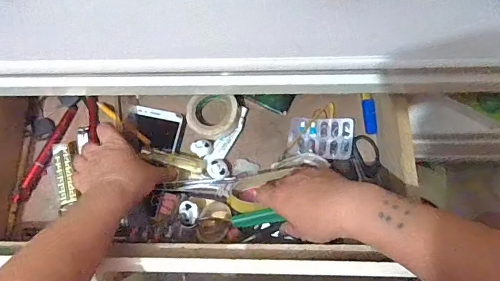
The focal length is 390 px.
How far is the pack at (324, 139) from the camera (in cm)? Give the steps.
Edge pixels: (288, 139), (353, 139)
Actual size across the line of sight ≈ 8.3 cm
Apparent size = 353 - 288 = 65 px
Depth = focal length * actual size / apparent size = 390 * 8.3 / 65 = 49.8 cm
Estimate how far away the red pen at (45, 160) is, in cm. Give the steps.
Edge pixels: (74, 105), (16, 206)
Actual size across the line of sight ≈ 15.0 cm
Apparent size = sqrt((74 - 16)^2 + (206 - 105)^2) = 116 px
Depth = focal length * actual size / apparent size = 390 * 15.0 / 116 = 50.4 cm
